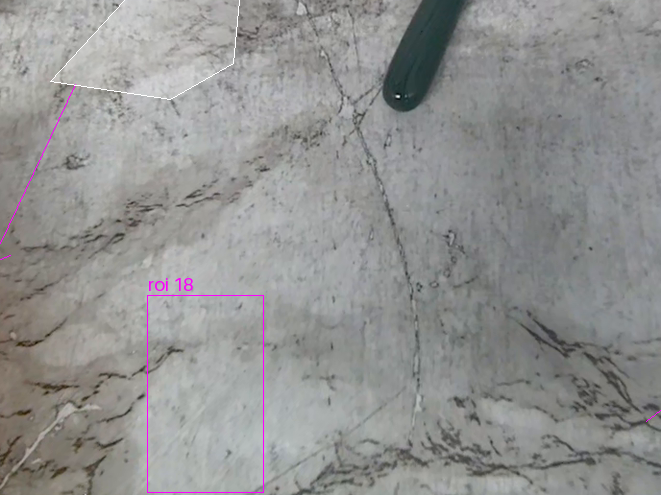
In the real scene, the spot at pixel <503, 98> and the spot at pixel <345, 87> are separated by 0.05 m, point to point.
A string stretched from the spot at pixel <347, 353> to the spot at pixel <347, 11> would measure 0.11 m.
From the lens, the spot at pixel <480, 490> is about 0.19 m away.
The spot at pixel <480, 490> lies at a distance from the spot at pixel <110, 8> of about 0.21 m.
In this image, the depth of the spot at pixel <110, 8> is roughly 0.25 m.
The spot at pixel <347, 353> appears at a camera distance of 0.20 m.
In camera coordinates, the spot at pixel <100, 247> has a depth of 0.23 m.
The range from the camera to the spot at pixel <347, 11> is 0.23 m.
